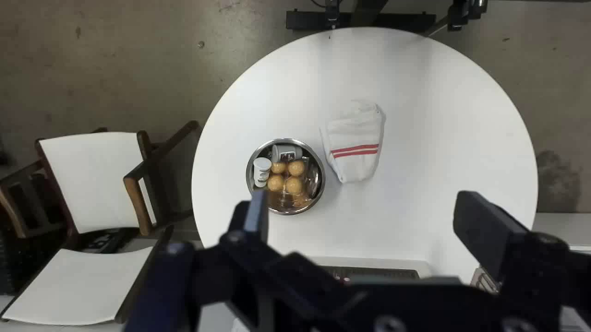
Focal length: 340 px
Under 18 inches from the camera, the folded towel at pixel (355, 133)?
no
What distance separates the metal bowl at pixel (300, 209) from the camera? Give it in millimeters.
902 millimeters
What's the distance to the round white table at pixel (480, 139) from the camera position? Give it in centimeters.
89.9 centimeters
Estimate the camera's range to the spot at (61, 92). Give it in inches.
74.4 inches
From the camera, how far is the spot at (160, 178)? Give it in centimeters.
144.6 centimeters
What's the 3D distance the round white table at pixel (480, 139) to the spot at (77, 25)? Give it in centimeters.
196.9 centimeters
